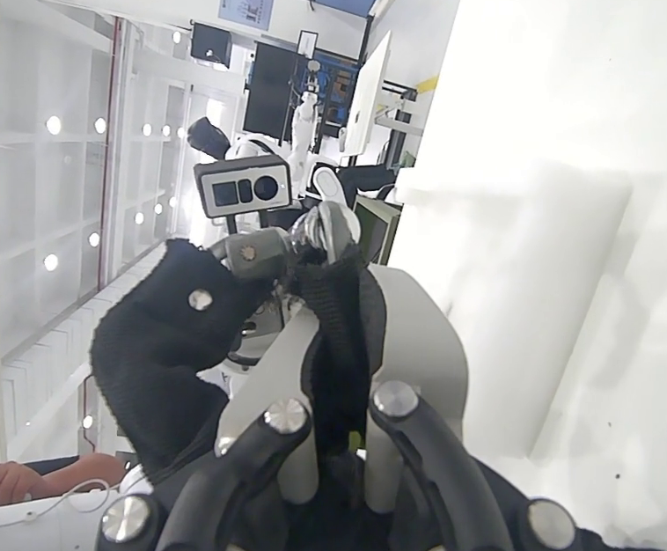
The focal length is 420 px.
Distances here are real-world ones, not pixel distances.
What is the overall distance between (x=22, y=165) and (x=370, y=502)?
19.017ft

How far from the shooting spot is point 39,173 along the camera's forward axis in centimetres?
485.1

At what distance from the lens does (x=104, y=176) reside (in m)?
5.975

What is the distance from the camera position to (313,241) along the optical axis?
121 mm

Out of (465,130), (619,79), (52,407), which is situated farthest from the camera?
(52,407)

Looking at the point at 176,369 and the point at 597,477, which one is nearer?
the point at 176,369

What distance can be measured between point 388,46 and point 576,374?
2187 millimetres

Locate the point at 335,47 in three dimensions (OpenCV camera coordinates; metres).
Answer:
(0.038, -2.726, 5.182)

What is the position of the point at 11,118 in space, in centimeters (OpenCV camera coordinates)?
(-336.1, -164.8, 439.9)

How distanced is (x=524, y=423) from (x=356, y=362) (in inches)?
6.13

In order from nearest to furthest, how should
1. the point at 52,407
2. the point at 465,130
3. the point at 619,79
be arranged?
the point at 619,79, the point at 465,130, the point at 52,407

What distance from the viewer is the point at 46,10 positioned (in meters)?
4.607

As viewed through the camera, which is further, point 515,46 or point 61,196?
point 61,196

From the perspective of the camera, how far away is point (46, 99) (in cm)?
483.5

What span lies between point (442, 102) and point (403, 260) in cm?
18.7

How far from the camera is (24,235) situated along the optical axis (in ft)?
15.600

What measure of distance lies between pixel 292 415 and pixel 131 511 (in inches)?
1.30

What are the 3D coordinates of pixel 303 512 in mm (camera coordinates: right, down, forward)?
(-7, 56, 95)

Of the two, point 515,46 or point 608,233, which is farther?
point 515,46

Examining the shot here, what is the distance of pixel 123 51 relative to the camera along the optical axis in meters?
5.791

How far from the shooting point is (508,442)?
22.4 centimetres

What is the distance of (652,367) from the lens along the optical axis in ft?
0.554

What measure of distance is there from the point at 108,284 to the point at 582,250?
277.56 inches
